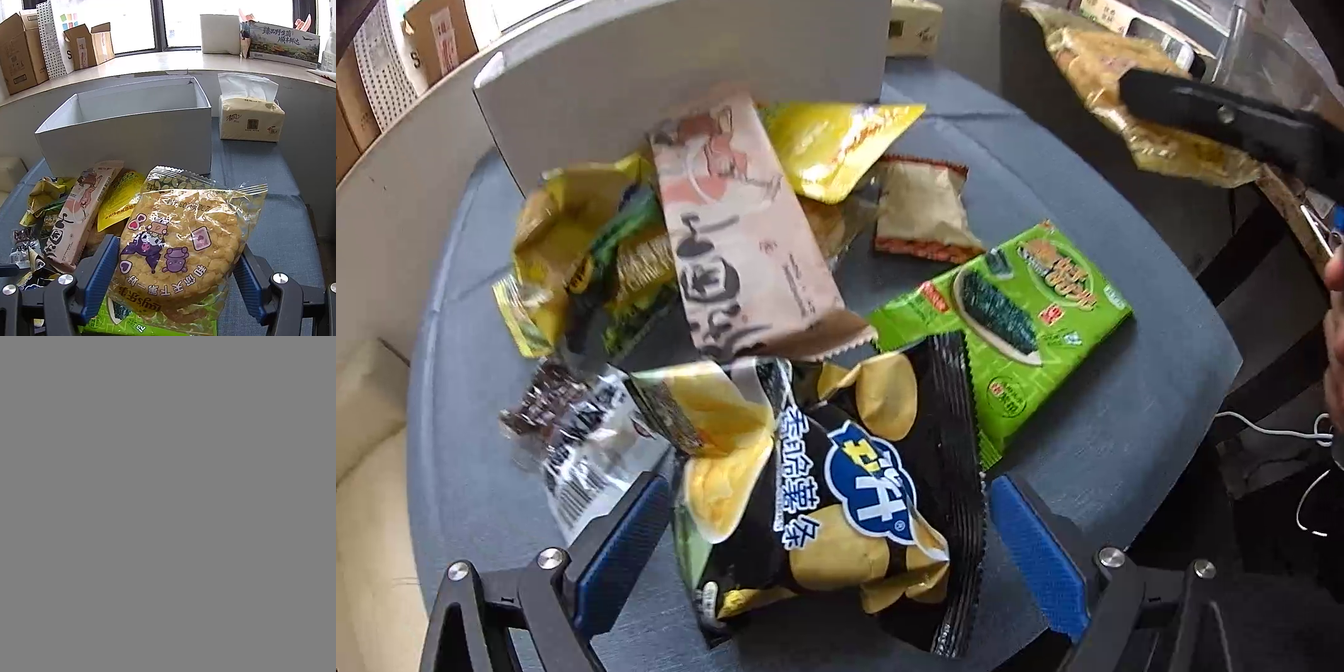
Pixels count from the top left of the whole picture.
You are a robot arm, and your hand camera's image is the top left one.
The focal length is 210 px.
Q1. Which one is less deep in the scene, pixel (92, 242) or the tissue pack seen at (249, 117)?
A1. pixel (92, 242)

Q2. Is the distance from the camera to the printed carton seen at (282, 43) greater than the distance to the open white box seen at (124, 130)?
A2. yes

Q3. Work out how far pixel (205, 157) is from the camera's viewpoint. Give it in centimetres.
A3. 33.2 cm

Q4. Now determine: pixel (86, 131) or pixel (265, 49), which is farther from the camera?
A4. pixel (265, 49)

